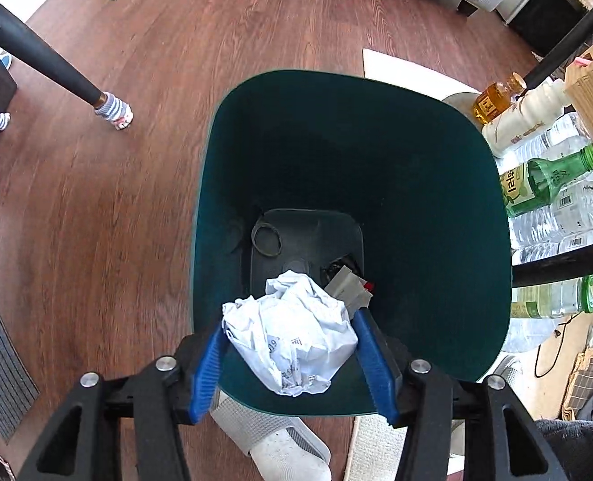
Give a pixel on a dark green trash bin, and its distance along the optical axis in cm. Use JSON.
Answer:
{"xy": [450, 223], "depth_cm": 23.9}

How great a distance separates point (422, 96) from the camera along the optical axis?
177 millimetres

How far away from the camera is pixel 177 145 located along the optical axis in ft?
1.457

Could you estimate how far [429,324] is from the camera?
254 mm

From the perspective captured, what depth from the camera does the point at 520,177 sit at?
0.254m

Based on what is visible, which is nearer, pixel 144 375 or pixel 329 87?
pixel 144 375

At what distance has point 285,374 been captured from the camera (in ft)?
0.309

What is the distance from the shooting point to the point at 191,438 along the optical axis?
14.01 inches

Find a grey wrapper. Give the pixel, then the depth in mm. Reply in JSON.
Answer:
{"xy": [350, 288], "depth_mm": 365}

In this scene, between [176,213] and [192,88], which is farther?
[192,88]

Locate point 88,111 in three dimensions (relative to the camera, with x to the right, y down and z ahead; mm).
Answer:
(-467, -295, 434)

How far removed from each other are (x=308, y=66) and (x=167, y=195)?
15.74 inches

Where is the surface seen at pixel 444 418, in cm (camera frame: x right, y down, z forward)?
(3.7, 4.4, 5.0)

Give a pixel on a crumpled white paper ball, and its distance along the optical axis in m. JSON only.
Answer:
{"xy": [294, 335], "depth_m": 0.095}

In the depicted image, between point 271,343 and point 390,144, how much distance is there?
22.7cm

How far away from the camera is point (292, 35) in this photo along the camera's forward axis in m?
0.526

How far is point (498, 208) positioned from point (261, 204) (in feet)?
1.045

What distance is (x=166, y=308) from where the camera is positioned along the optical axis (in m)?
0.394

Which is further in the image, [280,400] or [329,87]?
[329,87]

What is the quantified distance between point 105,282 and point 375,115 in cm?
46.9

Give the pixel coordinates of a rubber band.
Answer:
(266, 239)
